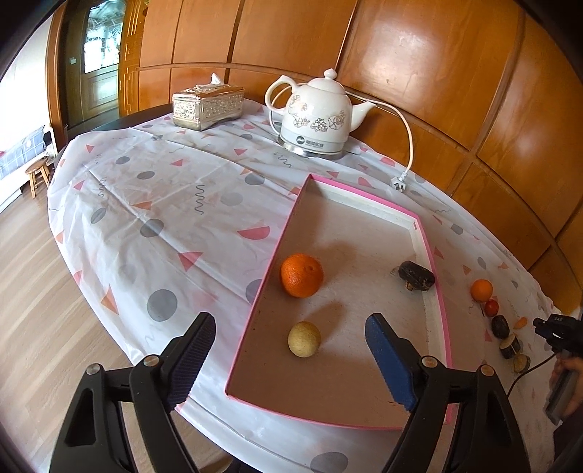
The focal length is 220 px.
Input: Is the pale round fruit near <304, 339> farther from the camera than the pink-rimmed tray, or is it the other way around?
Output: the pink-rimmed tray
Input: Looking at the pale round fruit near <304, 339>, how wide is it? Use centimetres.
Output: roughly 2.5 centimetres
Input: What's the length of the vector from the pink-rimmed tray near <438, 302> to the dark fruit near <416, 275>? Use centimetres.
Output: roughly 4.2 centimetres
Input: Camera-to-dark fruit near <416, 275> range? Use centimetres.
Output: roughly 21.6 centimetres
